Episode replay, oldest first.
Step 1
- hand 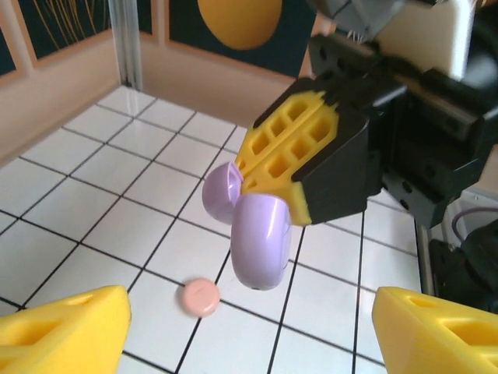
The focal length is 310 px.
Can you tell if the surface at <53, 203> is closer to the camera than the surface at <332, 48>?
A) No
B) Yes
A)
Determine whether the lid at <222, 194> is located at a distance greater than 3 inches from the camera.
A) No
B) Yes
B)
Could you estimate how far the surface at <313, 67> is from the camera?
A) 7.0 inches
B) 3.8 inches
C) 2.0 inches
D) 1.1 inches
A)
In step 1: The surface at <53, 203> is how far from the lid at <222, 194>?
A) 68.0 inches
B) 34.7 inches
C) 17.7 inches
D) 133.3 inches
C)
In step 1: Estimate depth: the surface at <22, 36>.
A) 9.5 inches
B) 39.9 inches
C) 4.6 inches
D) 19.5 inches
D)
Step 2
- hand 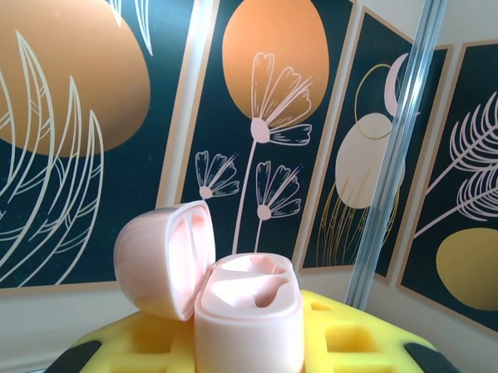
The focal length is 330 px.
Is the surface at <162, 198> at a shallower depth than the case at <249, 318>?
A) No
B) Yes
A)
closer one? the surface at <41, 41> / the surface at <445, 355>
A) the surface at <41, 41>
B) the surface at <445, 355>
A)
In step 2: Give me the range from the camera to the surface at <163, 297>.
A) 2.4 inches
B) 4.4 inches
A)
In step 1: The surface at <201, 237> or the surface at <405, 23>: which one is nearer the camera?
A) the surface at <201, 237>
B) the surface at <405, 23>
B)
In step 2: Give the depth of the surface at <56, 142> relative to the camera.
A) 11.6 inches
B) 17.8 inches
B)
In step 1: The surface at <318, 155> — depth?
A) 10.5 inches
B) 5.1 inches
B)
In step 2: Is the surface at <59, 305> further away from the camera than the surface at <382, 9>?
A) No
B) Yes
A)
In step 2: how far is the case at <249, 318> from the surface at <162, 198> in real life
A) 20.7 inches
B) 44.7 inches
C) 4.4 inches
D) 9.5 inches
A)
